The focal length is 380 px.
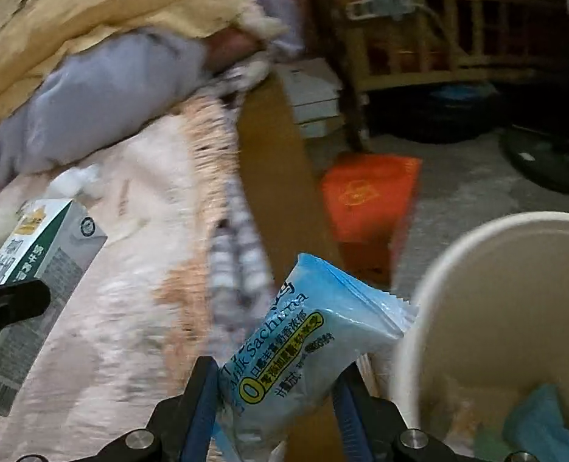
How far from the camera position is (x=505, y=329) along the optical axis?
0.285 m

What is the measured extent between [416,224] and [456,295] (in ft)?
2.253

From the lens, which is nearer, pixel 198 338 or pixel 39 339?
pixel 39 339

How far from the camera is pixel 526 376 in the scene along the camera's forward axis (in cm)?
31.3

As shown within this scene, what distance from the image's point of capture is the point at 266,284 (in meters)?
0.225

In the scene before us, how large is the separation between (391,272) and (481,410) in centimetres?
44.4

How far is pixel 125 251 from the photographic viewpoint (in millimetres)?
303

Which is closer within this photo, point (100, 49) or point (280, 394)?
point (280, 394)

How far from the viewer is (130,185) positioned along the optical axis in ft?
1.255

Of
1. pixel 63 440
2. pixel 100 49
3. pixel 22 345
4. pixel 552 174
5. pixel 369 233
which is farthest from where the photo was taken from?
pixel 552 174

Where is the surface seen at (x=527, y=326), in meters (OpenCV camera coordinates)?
(0.222, 0.079, 0.281)

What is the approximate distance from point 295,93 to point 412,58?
36.7 cm

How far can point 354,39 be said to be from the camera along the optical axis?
34.87 inches

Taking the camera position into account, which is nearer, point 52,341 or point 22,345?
point 22,345

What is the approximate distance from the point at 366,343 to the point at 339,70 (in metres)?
1.156

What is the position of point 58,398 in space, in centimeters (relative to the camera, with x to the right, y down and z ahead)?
(-15.3, 10.9, 20.1)

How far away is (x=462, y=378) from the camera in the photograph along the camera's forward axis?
1.052 ft

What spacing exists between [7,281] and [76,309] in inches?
5.07

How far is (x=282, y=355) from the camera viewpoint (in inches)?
4.05

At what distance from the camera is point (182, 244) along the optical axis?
0.285 meters

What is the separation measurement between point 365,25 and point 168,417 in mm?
998

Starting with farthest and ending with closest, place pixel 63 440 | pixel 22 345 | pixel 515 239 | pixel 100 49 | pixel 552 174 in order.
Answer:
pixel 552 174
pixel 100 49
pixel 515 239
pixel 63 440
pixel 22 345

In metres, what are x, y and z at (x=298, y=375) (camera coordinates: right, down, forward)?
(0.004, 0.042, 0.102)
